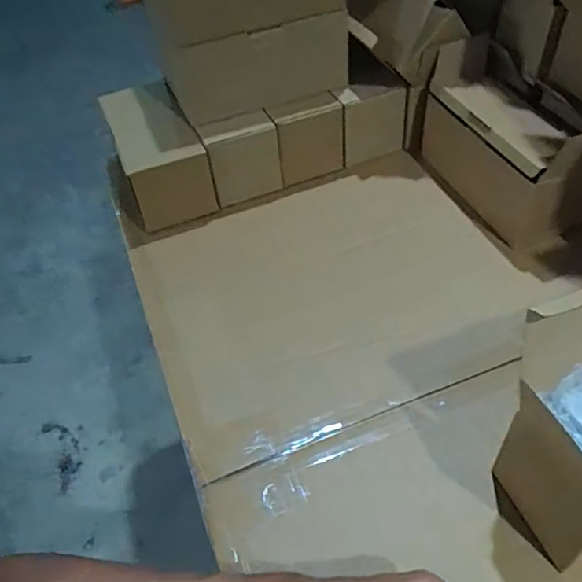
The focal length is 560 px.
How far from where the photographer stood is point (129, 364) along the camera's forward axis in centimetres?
145.7

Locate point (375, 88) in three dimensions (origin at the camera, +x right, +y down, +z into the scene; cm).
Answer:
(10.8, -26.0, 71.5)

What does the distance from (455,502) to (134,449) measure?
0.984 m

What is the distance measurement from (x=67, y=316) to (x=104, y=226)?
1.086 ft

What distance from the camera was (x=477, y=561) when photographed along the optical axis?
41.9cm

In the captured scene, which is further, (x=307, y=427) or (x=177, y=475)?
(x=177, y=475)

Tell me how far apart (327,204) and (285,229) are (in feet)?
0.237

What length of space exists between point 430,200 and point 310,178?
0.159 m

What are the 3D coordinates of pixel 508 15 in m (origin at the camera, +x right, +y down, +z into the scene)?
(0.265, -0.335, 0.678)

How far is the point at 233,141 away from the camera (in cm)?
67.2

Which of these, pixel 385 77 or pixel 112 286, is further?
pixel 112 286

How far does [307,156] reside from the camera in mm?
715

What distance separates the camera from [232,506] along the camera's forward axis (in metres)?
0.461

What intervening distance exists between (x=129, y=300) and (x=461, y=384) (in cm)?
123.0

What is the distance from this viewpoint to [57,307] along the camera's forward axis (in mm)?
1608

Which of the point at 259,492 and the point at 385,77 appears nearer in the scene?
the point at 259,492

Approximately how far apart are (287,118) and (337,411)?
1.213ft

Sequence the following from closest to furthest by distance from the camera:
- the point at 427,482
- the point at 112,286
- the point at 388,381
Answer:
the point at 427,482, the point at 388,381, the point at 112,286

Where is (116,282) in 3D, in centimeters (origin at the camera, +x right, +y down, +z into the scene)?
(-51.1, -2.4, 163.6)

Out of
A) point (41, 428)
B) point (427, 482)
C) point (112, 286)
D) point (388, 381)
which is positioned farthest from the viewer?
point (112, 286)

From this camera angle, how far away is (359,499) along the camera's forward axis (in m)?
0.461

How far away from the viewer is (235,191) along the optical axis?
70.8 centimetres

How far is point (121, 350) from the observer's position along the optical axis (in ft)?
4.894
